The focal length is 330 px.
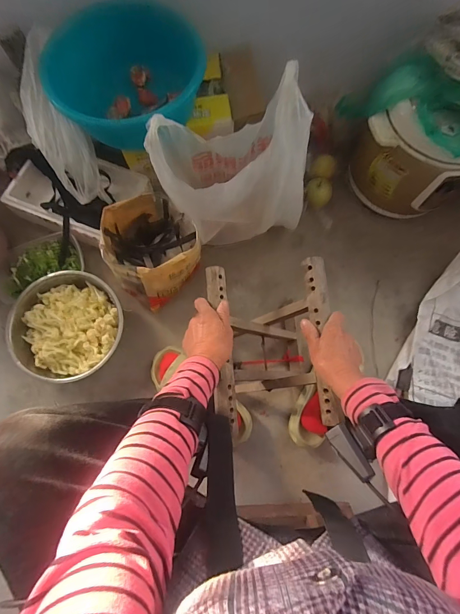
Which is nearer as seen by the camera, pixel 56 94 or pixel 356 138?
pixel 56 94

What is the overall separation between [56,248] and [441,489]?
0.861 metres

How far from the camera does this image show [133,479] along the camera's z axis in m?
0.288

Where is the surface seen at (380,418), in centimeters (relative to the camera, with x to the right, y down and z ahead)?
(17.9, 13.2, 38.7)

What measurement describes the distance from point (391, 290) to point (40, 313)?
2.808ft

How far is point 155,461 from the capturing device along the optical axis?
31.0 cm

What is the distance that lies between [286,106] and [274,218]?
9.84 inches

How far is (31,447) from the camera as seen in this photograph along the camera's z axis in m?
0.342

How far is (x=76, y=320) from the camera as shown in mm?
738

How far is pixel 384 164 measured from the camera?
0.744m

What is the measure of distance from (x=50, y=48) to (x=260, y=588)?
2.801ft

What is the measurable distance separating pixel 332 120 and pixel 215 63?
0.333 meters

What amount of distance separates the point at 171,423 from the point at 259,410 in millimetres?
441

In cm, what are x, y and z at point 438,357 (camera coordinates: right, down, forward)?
(49.8, 12.0, 77.8)

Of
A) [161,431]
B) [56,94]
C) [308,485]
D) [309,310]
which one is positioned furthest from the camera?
[308,485]

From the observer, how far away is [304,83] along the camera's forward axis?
84.3cm

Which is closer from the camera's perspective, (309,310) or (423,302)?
(309,310)

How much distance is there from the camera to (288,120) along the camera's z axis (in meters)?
0.528

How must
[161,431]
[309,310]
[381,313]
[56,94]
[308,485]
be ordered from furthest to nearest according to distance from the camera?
[381,313] → [308,485] → [56,94] → [309,310] → [161,431]

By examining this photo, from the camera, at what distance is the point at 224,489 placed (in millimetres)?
359

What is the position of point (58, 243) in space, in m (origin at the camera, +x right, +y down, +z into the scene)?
(-0.424, -0.156, 0.807)

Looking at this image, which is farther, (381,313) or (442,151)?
(381,313)

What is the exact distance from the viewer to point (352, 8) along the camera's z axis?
73.4 centimetres
